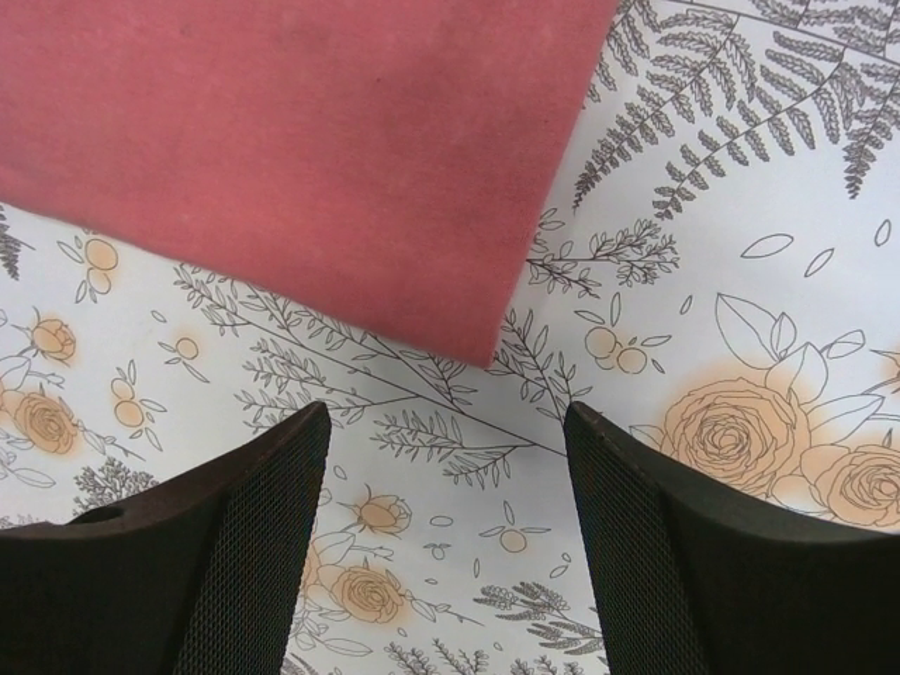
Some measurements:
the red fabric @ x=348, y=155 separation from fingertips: 3.0 inches
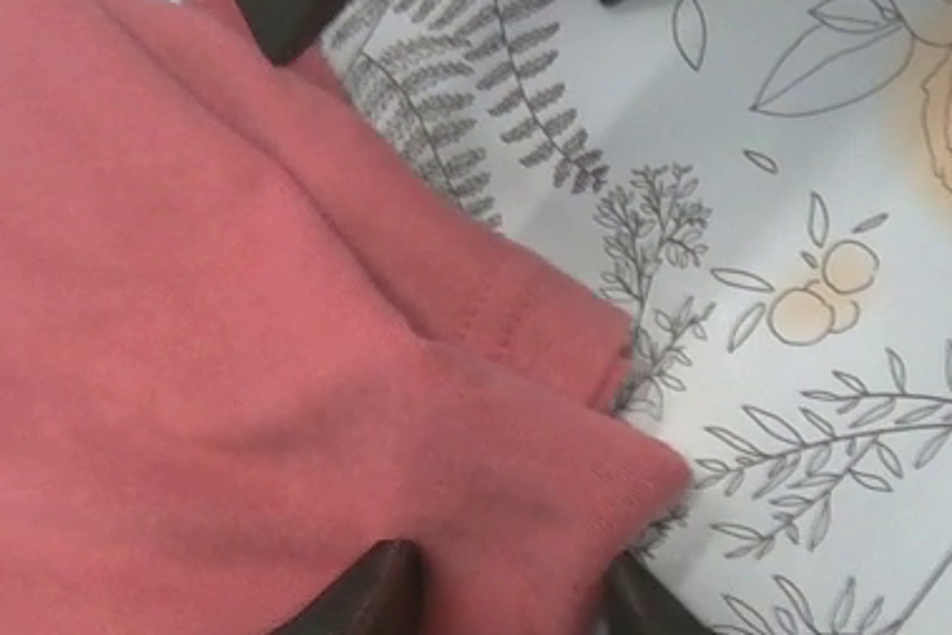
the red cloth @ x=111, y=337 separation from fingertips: 2.8 inches
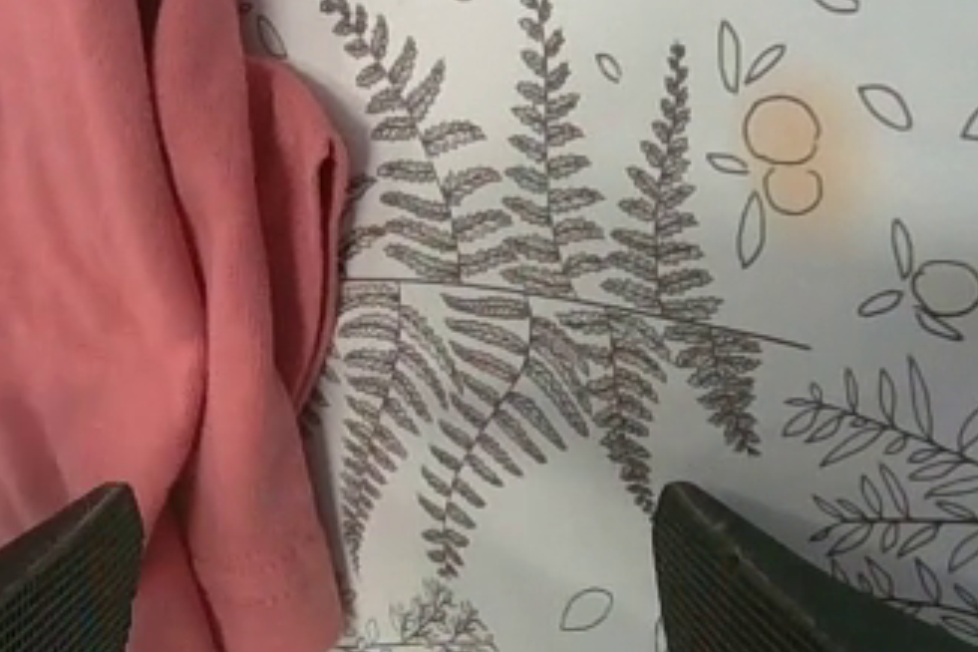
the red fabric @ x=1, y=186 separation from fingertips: 4.2 inches
